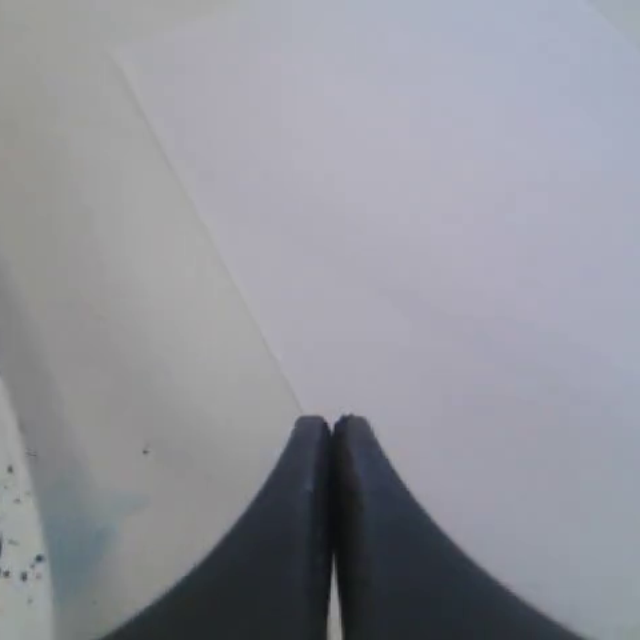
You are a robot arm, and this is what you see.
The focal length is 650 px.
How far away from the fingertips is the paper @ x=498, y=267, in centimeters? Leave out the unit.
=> 15.0
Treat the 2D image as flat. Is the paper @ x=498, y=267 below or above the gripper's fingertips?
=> above
